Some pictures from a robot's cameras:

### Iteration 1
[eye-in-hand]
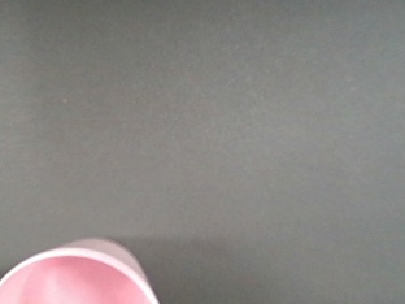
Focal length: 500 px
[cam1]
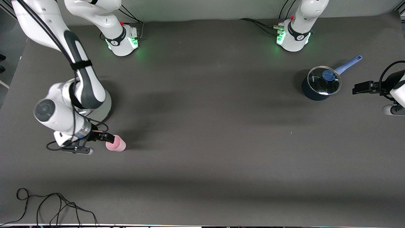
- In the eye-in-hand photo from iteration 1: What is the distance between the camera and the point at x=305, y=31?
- 28.5 cm
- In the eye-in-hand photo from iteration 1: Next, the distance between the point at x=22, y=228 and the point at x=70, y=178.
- 3.9 cm

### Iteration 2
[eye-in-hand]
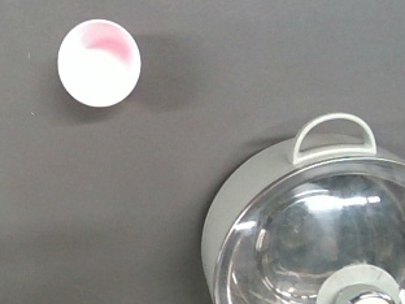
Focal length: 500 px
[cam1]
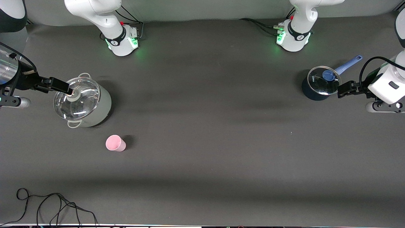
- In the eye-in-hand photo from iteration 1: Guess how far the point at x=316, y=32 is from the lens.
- 28.5 cm
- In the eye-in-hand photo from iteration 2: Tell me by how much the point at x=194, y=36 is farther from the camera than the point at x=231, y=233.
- 9.2 cm
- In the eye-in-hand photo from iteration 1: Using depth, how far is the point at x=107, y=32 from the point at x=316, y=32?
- 11.1 cm
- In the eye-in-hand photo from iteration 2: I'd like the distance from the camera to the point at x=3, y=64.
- 53.3 cm
